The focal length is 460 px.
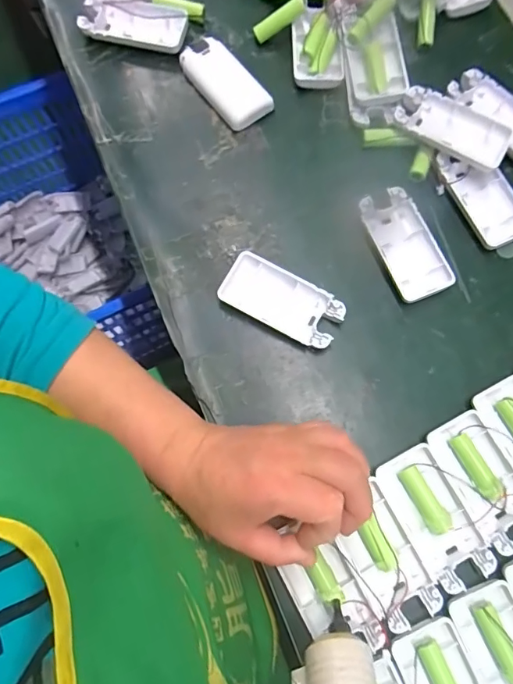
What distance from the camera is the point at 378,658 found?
0.289 meters

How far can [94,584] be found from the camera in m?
0.193

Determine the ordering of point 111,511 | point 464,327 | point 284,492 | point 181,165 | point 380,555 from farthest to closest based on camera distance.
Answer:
point 181,165 > point 464,327 > point 380,555 > point 284,492 > point 111,511

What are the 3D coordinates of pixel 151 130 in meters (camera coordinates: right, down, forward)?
(-0.092, -0.185, 0.408)

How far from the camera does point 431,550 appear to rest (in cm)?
31.2

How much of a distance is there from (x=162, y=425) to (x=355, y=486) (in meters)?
0.129

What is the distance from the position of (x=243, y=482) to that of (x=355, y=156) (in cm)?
29.0

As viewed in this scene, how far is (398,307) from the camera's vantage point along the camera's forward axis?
1.185 ft

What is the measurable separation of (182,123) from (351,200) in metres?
0.163

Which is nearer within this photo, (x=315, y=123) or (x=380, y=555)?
(x=380, y=555)

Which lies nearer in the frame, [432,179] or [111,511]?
[111,511]

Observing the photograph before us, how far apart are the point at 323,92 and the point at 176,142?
138 millimetres

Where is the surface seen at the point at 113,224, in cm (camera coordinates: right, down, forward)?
(-32.8, -26.9, 107.1)

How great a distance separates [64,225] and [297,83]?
0.806m

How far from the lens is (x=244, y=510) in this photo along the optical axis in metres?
0.265

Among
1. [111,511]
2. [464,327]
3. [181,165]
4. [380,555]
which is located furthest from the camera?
[181,165]

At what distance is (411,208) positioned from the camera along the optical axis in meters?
0.374

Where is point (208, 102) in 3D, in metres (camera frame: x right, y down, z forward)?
(-0.042, -0.210, 0.409)

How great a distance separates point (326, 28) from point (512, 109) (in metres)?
0.176

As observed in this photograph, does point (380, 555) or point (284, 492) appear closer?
point (284, 492)

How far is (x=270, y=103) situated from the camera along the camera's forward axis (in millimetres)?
395

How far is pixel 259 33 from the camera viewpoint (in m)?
0.416

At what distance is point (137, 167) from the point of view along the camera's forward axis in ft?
1.310
